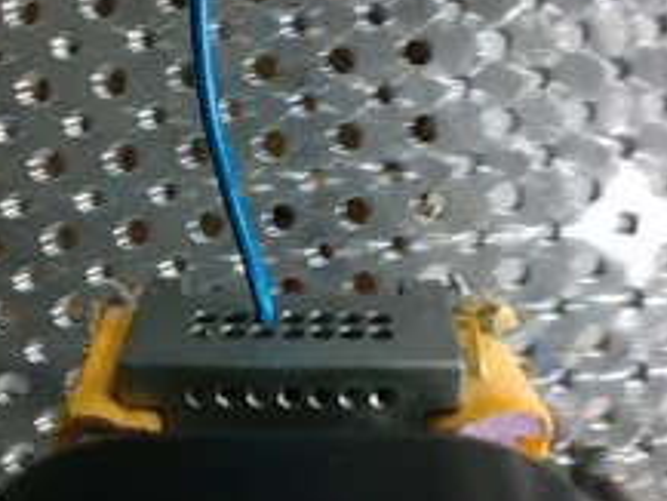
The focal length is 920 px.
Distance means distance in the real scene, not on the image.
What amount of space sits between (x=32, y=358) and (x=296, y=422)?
6.10 inches

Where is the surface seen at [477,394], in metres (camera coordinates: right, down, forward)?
(0.019, 0.019, 0.120)

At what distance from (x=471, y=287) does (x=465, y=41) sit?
6.4 centimetres

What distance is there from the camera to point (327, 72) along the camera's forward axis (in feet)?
0.797

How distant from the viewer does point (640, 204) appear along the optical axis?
9.77 inches

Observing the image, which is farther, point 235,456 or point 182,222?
point 182,222

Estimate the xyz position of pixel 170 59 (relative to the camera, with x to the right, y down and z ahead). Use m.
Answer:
(-0.043, -0.050, 0.241)

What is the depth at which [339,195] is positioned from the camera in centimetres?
24.6

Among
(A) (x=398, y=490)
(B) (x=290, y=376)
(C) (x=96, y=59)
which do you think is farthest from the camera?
(C) (x=96, y=59)

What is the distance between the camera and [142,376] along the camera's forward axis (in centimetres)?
11.4

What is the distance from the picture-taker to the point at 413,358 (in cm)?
11.6

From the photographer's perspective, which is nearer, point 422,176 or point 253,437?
point 253,437

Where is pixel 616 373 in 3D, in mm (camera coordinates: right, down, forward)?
(76, 33, 252)

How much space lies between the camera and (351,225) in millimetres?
247

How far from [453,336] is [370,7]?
0.143 m

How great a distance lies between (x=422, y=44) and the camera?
0.799 feet

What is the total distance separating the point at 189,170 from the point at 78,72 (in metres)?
0.039

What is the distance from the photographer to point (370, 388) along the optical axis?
115 mm

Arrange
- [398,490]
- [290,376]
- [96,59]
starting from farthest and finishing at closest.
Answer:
[96,59]
[290,376]
[398,490]

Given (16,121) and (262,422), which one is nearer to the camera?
(262,422)

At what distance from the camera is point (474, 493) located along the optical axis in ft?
0.267

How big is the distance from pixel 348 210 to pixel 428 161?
0.025 metres

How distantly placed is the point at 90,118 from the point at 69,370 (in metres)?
0.069
